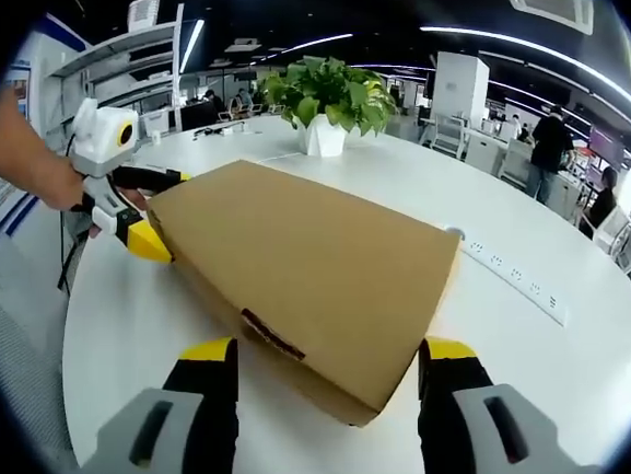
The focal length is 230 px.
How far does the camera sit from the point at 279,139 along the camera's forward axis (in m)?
0.844

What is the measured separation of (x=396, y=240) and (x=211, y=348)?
13.4 cm

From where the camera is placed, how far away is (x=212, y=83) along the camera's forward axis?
5.240 metres

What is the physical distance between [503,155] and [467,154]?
51.0 centimetres

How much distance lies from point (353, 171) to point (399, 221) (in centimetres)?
40.2

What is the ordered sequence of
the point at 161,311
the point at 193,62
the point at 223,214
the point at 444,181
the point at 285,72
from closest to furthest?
the point at 223,214, the point at 161,311, the point at 285,72, the point at 444,181, the point at 193,62

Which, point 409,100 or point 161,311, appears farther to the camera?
point 409,100

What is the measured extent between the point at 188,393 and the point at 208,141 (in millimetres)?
1071

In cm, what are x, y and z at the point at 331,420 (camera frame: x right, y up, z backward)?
(1.0, -13.7, -13.1)

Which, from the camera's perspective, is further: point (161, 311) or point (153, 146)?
point (153, 146)

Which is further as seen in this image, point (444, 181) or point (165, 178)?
point (444, 181)

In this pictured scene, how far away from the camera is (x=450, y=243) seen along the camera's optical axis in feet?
0.507

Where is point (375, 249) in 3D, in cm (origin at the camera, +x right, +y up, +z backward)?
(3.9, -0.8, -14.7)

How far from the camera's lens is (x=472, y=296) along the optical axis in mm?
227

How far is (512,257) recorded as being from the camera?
28.4cm

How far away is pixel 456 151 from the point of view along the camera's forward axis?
248.5 centimetres

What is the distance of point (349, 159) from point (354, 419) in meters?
0.638

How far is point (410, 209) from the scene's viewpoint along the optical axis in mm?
396

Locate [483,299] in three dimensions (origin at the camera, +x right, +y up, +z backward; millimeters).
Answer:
(206, -76, -220)

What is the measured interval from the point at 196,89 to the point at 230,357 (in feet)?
24.832

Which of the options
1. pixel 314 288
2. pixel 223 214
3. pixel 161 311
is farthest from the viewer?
pixel 161 311

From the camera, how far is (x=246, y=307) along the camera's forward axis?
0.359ft

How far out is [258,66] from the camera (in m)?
5.490
